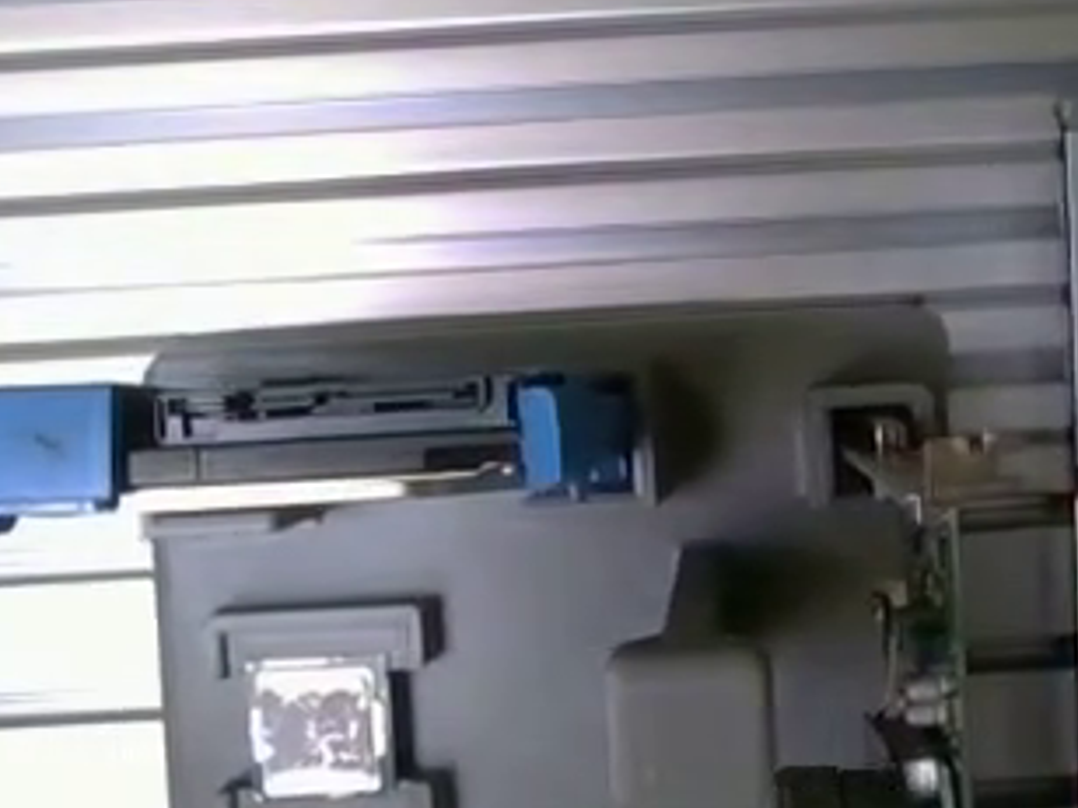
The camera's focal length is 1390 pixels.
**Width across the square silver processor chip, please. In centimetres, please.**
About 3.6cm

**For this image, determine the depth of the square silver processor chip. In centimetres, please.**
About 36.2cm

